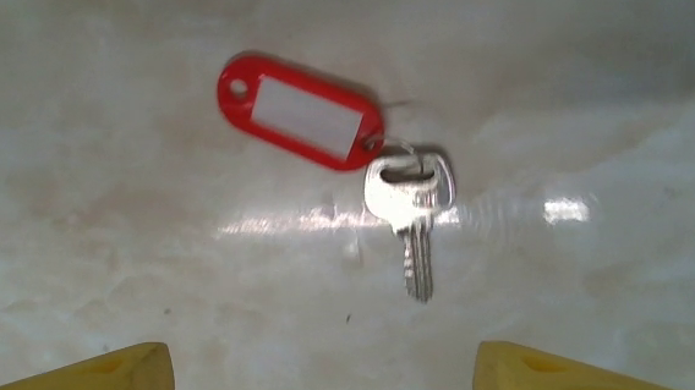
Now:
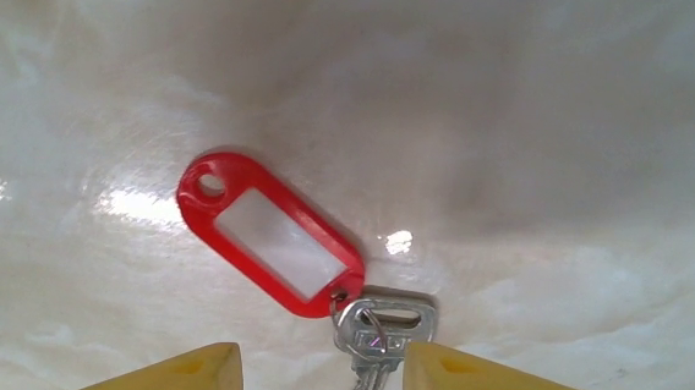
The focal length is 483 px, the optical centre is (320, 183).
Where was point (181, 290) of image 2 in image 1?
[242, 188]
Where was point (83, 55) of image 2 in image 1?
[128, 19]
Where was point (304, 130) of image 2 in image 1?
[281, 25]
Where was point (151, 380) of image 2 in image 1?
on the gripper
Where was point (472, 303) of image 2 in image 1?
[477, 146]
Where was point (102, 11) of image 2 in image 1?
out of view
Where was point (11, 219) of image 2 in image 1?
[121, 156]
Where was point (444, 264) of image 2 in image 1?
[435, 113]
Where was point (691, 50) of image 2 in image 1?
out of view
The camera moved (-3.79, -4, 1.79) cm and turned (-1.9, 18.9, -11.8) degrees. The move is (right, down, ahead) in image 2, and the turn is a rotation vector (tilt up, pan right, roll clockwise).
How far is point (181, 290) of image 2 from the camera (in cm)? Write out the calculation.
Same point in image 1: (242, 188)
Lens distortion: small
With the camera's turn undone = (242, 188) rotated by (1.9, -18.9, 11.8) degrees = (66, 136)
Parallax in y = 136 - 290 = -154 px
Pixels from centre = 136 - 183 = -47 px
Depth = (focal length · move down - pixels from centre · move ahead) / parallax = (483 · (-4) - (-47) · 1.79) / (-154) = (-1932 - (-84.13)) / (-154) = -1847.87 / (-154) = 12.0 cm
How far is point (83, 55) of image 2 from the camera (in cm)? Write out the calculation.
Same point in image 1: (128, 19)
Lens distortion: small
With the camera's turn undone = (128, 19) rotated by (1.9, -18.9, 11.8) degrees = (-44, -98)
Parallax in y = -98 - 55 = -153 px
Pixels from centre = -98 - 183 = -281 px
Depth = (focal length · move down - pixels from centre · move ahead) / parallax = (483 · (-4) - (-281) · 1.79) / (-153) = (-1932 - (-502.99)) / (-153) = -1429.01 / (-153) = 9.3 cm
